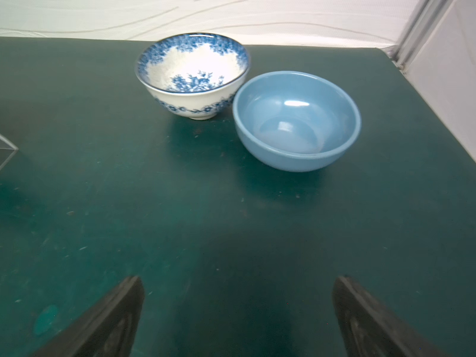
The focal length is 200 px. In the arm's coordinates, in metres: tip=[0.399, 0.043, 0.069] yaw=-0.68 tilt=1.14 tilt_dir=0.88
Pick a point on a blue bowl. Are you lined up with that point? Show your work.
Blue bowl: at (296, 124)
Going straight down, the gripper lands at: (233, 307)
Offset right in the picture ≈ 0.073 m
Offset up in the picture ≈ 0.171 m
Picture right, in the arm's axes = (cos(yaw), sin(yaw)) = (cos(-0.68), sin(-0.68)) = (0.778, -0.629)
Picture up, in the arm's axes = (-sin(yaw), cos(yaw)) = (0.629, 0.778)
Move = offset right × picture right + offset up × picture up = 0.073 × (0.778, -0.629) + 0.171 × (0.629, 0.778) = (0.164, 0.087) m
Target = tip + move = (0.399, 0.043) + (0.164, 0.087) = (0.563, 0.130) m
Length of the move = √(0.164² + 0.087²) = 0.186 m
Lined up (within 0.02 m)? 0.186 ≥ 0.02, so no
